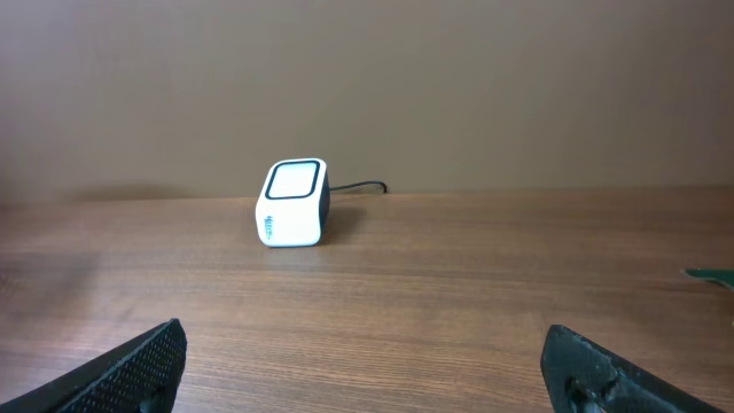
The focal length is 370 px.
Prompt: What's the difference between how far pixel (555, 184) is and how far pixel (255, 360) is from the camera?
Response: 25.4 cm.

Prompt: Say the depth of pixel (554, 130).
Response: 55.5 cm.

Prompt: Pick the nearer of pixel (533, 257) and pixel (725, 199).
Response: Pixel (533, 257).

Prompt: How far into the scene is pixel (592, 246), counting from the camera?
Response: 44.1 cm.

